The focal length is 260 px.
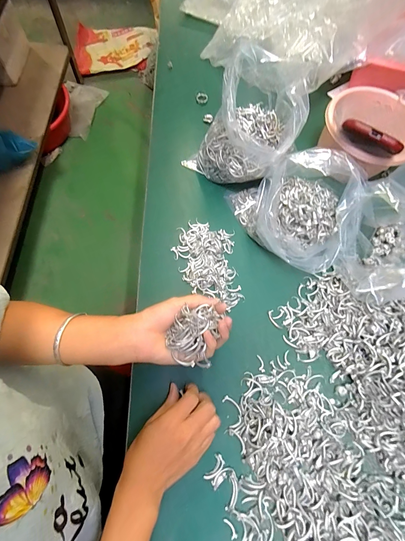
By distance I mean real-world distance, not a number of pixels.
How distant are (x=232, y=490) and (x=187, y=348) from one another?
177mm

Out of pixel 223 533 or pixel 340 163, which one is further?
pixel 340 163

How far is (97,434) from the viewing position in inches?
15.20

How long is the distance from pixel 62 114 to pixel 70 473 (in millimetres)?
1325

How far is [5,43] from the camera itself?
993mm

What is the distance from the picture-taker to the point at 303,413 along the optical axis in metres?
0.353

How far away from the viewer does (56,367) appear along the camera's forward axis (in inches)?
16.14

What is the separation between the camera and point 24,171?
3.180 feet

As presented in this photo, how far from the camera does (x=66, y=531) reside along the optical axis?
215 mm

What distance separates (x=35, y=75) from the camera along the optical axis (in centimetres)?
111.0

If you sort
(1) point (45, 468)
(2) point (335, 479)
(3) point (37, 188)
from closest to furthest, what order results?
(1) point (45, 468)
(2) point (335, 479)
(3) point (37, 188)

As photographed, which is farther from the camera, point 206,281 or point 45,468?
point 206,281

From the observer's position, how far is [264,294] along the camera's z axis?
0.404 meters

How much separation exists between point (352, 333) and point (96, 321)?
1.098 feet

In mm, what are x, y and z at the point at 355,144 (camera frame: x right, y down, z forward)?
(212, -179, 392)

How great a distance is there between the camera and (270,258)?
427 millimetres

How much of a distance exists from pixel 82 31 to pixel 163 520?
6.839 ft

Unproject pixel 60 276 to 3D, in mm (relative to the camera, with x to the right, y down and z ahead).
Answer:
(-642, 25, 1111)

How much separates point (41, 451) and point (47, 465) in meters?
0.013

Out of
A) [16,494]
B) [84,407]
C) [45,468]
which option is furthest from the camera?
[84,407]

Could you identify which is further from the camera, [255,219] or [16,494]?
[255,219]

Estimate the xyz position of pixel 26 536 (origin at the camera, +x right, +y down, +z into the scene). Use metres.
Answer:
(-0.124, 0.186, 0.174)

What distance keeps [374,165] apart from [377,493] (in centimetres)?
42.6
